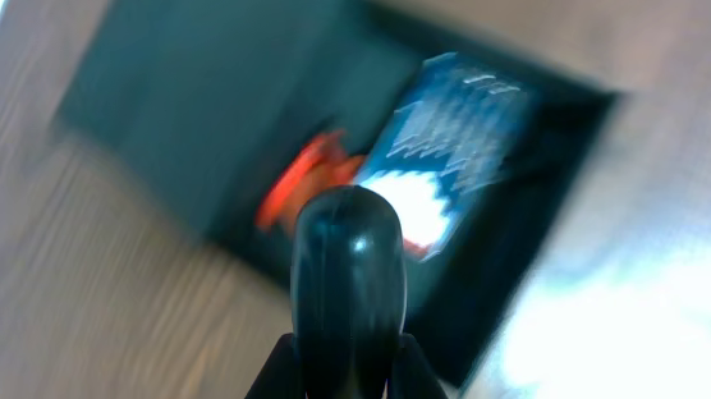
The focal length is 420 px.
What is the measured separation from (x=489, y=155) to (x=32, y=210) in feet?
1.365

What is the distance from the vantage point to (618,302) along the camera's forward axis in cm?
28.8

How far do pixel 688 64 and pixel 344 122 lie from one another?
25.0cm

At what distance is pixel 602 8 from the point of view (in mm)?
307

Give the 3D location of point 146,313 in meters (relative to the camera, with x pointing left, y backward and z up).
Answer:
(0.183, -0.360, -0.100)

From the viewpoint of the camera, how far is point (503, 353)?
11.80 inches

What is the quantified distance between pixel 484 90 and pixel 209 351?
300 mm

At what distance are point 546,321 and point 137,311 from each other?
33.7 centimetres

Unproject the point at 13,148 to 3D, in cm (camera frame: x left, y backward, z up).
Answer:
(33.3, -40.2, 4.9)

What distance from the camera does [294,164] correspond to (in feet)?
1.024

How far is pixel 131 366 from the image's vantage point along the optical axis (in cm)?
35.8

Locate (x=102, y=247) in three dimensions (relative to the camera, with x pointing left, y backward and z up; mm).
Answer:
(229, -373, -44)

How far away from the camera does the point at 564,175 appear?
29.7cm

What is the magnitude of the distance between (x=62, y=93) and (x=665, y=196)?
51.8 cm

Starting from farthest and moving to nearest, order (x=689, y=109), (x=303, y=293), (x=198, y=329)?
1. (x=198, y=329)
2. (x=689, y=109)
3. (x=303, y=293)

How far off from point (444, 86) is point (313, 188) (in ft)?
0.393

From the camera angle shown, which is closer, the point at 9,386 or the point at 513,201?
the point at 513,201

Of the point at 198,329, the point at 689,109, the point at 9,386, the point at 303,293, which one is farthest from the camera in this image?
the point at 9,386

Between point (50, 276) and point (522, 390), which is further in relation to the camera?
point (50, 276)

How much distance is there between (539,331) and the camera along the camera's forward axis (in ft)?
0.972

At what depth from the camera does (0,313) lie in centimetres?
39.1

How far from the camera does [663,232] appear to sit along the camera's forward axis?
28.6 cm

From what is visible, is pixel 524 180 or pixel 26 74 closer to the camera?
pixel 524 180
